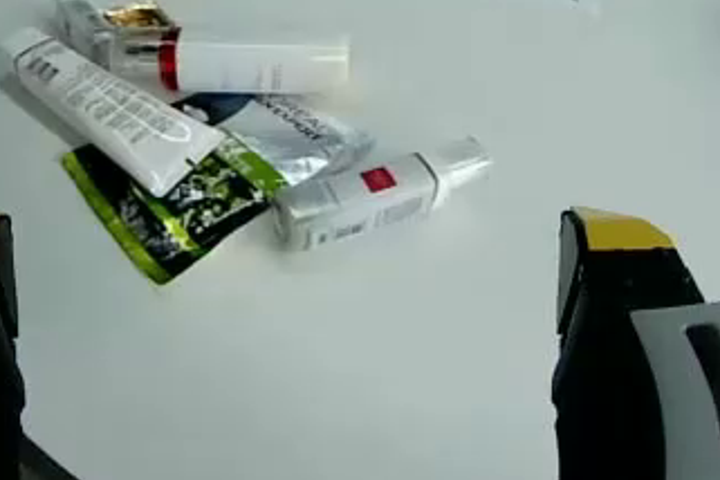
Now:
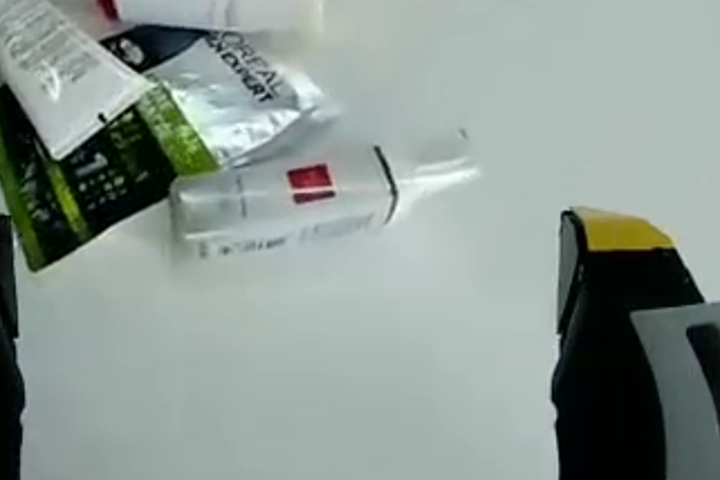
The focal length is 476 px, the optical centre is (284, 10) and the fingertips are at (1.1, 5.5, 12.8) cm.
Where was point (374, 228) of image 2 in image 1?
[424, 211]
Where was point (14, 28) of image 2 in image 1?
[93, 96]
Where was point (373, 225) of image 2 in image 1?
[423, 208]
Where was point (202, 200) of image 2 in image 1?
[303, 199]
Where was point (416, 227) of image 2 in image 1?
[454, 207]
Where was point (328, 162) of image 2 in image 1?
[386, 165]
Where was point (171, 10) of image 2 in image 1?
[224, 78]
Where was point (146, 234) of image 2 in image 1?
[255, 237]
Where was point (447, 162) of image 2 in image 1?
[469, 159]
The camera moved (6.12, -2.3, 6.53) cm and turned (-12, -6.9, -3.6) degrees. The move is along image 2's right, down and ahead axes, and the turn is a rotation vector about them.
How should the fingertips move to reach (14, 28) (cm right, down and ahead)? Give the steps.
Same point in image 1: (93, 96)
Lens distortion: too large to triangulate
Depth by eye ≈ 23.3 cm
Right of the camera ≈ -14.9 cm
Down from the camera ≈ 1.0 cm
Offset = (right, down, depth) − fingertips = (-14.9, 1.0, 23.3) − (1.1, 5.5, 12.8) = (-16.0, -4.5, 10.5) cm
Between the fingers? no
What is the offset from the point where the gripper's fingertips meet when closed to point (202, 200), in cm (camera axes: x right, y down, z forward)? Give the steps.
Same point in image 1: (303, 199)
Lens distortion: small
Corrected for the turn = (303, 199) rotated by (12, 6.9, 3.6) degrees = (350, 95)
Disparity in x = 350 − 202 = 148 px
Pixels from centre = 350 − 284 = 66 px
Depth = (focal length × move right − pixels from centre × move ahead) / disparity = (476 × 6.12 − 66 × 6.53) / 148 = (2913.12 − 430.98) / 148 = 2482.14 / 148 = 16.8 cm
Right of the camera ≈ -3.1 cm
Down from the camera ≈ 7.2 cm
Offset = (right, down, depth) − fingertips = (-3.1, 7.2, 16.8) − (1.1, 5.5, 12.8) = (-4.2, 1.7, 4.0) cm
Between the fingers? no
